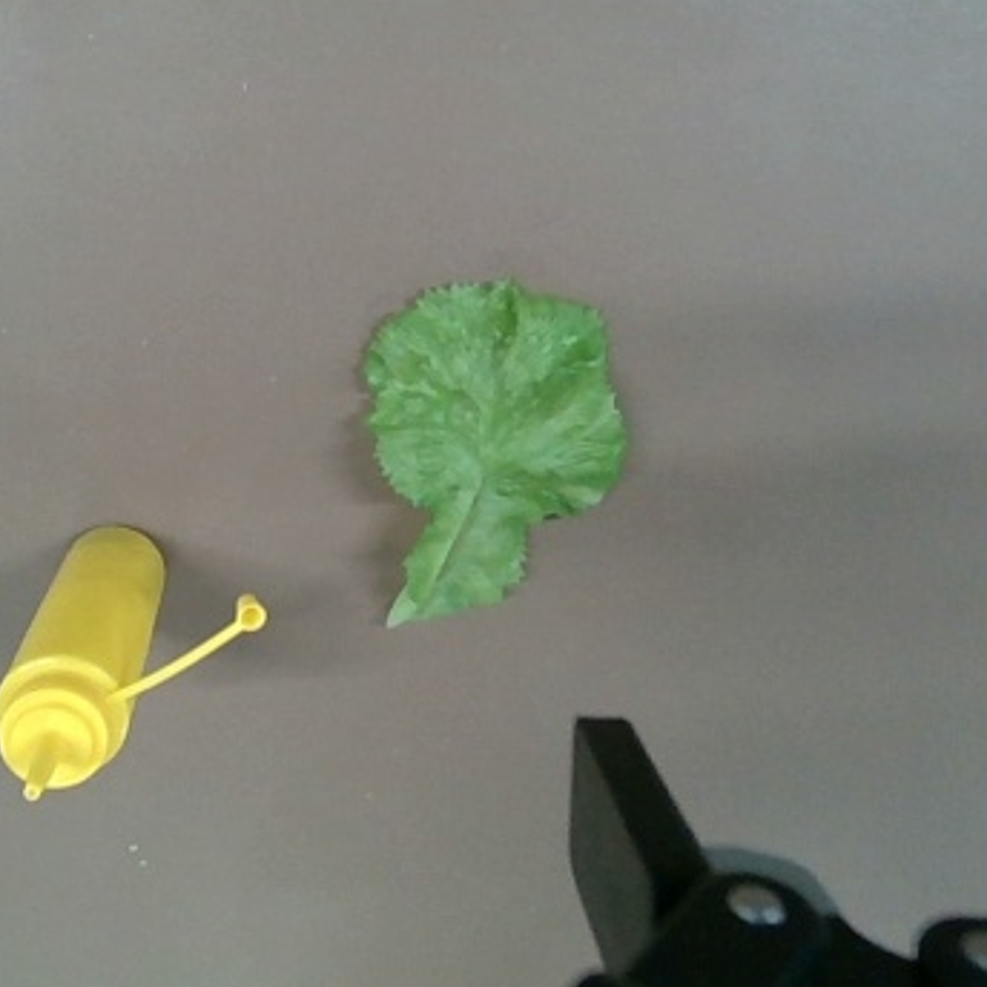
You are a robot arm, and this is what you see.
Straight-line distance, gripper fingertips to the lettuce @ [497, 408] (mm)? Roughly is fine. Number only.
349
